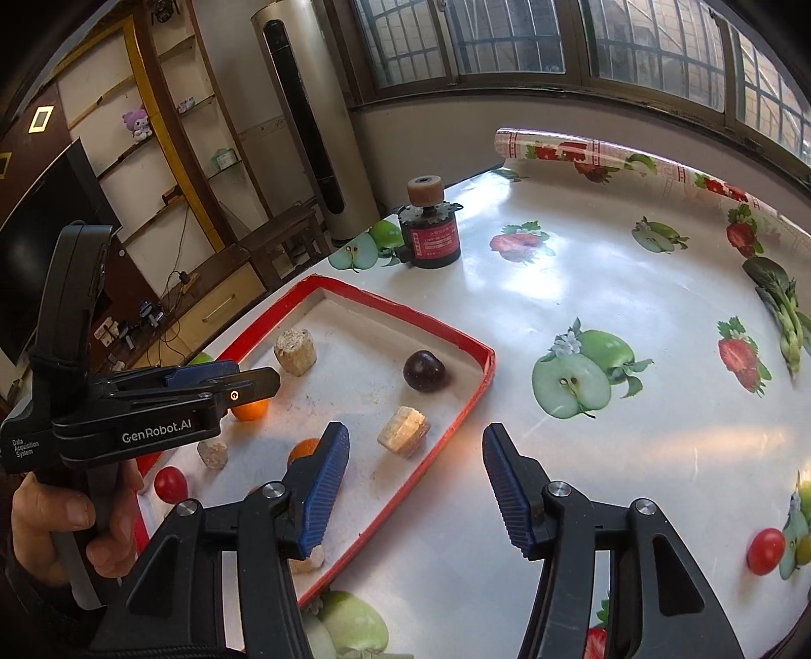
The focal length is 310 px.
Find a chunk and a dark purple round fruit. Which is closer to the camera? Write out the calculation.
Chunk: at (294, 349), depth: about 23.3 cm
Dark purple round fruit: at (424, 371), depth: about 20.6 cm
Comparison: 20.6 < 23.3
Closer to the camera: dark purple round fruit
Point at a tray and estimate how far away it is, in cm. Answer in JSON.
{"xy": [364, 335], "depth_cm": 26.4}
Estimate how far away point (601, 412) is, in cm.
17.8
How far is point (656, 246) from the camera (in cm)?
27.4
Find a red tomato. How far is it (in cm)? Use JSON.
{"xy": [170, 481], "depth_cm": 17.4}
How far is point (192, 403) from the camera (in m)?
0.101
